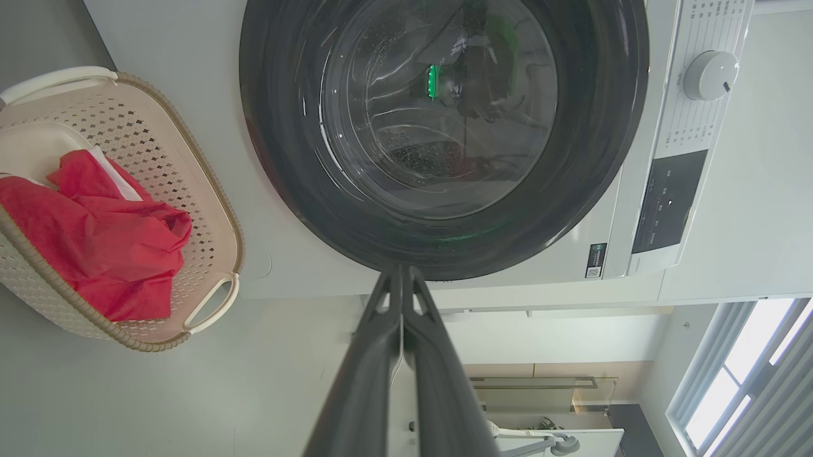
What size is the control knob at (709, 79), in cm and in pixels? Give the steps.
Actual size: about 5.4 cm
Opposite edges: (708, 101), (712, 50)
Size in the image = sqrt((712 - 708)^2 + (101 - 50)^2) = 51 px
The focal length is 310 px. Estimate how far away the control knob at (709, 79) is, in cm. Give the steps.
Distance = focal length * actual size / size in the image = 310 * 5.4 / 51 = 32.8 cm
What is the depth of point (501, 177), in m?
0.432
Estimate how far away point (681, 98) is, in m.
0.353
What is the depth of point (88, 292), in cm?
29.1
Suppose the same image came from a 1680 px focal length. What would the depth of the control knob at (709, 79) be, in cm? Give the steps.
Distance = focal length * actual size / size in the image = 1680 * 5.4 / 51 = 177.9 cm
